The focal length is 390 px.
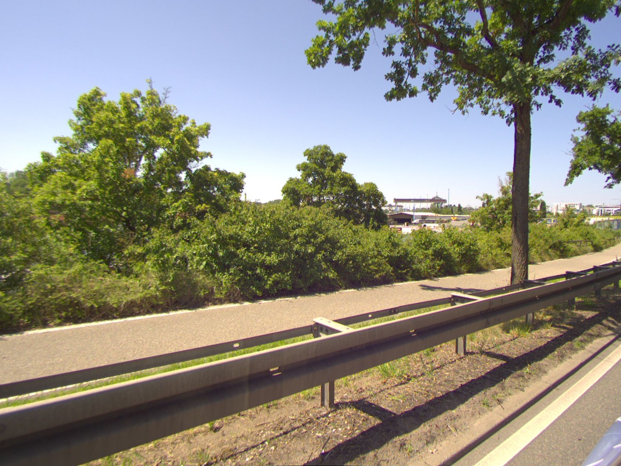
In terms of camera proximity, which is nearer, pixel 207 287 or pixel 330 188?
pixel 207 287

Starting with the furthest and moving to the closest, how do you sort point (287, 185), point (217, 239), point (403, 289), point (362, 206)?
point (362, 206)
point (287, 185)
point (403, 289)
point (217, 239)

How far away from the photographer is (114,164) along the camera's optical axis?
8533mm

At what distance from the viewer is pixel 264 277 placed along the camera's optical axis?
22.7 ft

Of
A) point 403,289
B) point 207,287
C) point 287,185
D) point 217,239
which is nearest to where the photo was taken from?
point 207,287

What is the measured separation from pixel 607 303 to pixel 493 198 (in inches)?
732

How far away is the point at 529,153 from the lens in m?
6.47

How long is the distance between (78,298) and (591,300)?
8.37 metres

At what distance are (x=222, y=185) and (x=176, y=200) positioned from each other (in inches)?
63.0

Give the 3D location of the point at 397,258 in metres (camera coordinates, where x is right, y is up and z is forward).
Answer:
(2.28, -0.65, 10.03)

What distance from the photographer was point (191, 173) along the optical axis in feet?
29.3

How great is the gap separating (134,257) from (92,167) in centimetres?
208

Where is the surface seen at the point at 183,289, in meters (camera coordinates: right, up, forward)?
(-1.93, -0.83, 5.95)

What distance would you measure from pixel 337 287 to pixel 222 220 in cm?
261

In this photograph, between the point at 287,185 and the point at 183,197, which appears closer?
the point at 183,197

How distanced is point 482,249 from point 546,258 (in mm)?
6361

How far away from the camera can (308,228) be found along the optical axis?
8.25m

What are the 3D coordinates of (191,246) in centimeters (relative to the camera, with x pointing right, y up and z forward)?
(-202, -23, 663)

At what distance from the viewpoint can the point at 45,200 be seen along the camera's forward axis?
22.0ft

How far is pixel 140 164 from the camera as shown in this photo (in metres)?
8.35

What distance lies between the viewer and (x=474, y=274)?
11.0 m

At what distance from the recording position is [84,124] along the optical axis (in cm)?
854

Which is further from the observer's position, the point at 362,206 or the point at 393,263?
the point at 362,206
